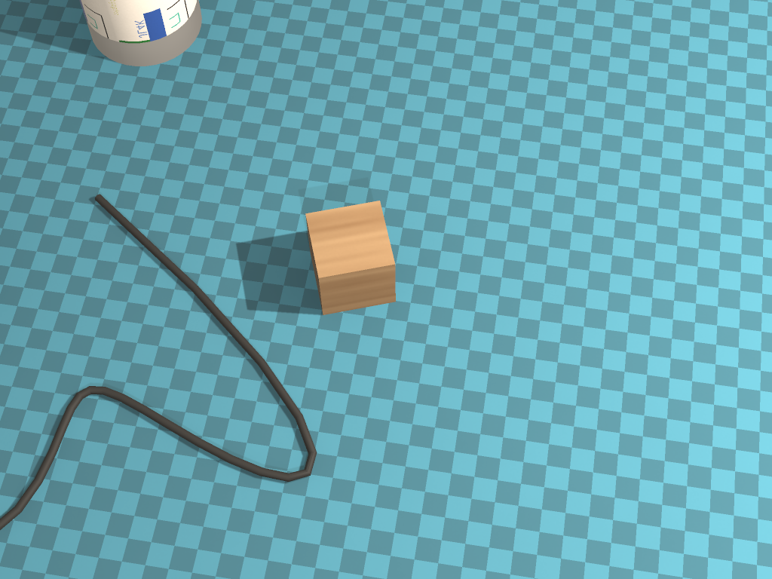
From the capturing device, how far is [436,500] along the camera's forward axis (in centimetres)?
44.1

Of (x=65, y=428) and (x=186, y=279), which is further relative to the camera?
(x=186, y=279)

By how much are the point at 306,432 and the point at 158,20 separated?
7.37 inches

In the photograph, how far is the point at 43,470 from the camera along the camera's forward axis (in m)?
0.45

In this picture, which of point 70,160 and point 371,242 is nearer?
point 371,242

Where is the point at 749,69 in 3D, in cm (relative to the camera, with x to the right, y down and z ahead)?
(15.5, -9.3, 53.4)

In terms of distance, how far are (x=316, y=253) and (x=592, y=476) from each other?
128 mm

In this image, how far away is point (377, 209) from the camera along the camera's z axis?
1.533ft

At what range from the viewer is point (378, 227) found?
464 mm

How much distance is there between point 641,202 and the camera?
0.50 metres

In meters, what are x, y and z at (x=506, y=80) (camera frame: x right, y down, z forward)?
(0.051, -0.089, 0.532)

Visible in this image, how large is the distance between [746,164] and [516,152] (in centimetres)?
9.4

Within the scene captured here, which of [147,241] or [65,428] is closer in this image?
[65,428]

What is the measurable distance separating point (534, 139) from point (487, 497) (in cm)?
15.7

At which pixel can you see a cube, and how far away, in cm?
[351,257], 45.7 cm

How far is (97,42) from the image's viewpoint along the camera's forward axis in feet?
1.76

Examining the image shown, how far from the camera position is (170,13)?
1.703 feet

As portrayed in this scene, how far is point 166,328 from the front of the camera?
1.561 ft
